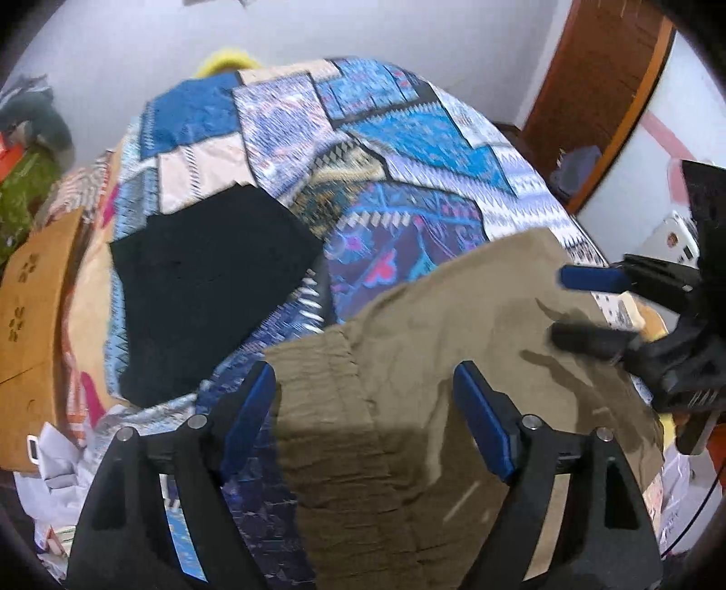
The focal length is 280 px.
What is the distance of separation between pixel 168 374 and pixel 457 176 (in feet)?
1.329

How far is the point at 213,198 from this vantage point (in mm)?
356

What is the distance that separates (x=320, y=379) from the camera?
14.5 cm

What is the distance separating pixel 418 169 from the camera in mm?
288

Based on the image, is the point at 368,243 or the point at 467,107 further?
the point at 467,107

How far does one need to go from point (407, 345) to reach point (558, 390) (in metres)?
0.105

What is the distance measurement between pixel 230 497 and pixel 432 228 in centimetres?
29.0

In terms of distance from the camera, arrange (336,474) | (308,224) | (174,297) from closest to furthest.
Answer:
(336,474)
(174,297)
(308,224)

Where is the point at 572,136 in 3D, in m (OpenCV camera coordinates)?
(1.532, -1.152, 1.378)

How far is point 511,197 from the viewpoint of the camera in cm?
38.9

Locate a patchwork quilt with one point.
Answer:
[409,150]

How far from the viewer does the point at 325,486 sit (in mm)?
108

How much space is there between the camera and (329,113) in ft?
1.544

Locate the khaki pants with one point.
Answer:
(454,363)

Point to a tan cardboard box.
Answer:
[32,318]

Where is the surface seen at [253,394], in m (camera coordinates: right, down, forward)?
(-0.039, 0.036, 0.089)

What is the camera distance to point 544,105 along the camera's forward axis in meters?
1.466

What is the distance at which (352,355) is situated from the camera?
152mm

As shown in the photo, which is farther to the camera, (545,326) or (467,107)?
(467,107)

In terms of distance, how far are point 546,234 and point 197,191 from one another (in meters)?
0.521

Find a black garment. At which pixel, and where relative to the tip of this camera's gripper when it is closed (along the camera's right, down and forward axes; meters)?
(204, 282), offset (-0.182, -0.047, 0.151)
